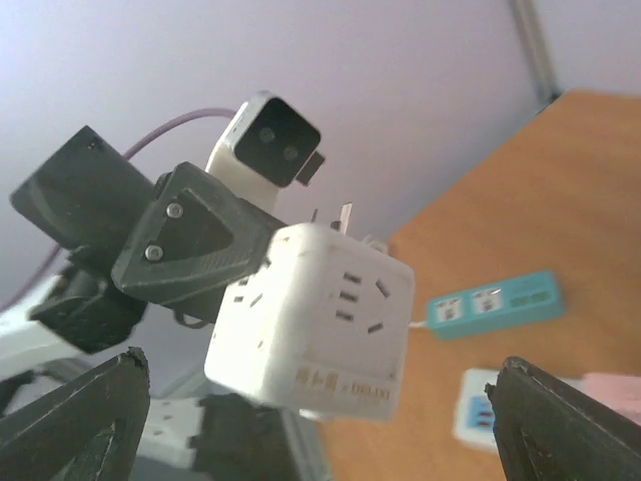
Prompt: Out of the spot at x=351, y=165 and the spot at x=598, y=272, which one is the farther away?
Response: The spot at x=351, y=165.

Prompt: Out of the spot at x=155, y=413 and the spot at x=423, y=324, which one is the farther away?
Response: The spot at x=423, y=324.

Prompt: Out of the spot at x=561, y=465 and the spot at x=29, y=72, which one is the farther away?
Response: The spot at x=29, y=72.

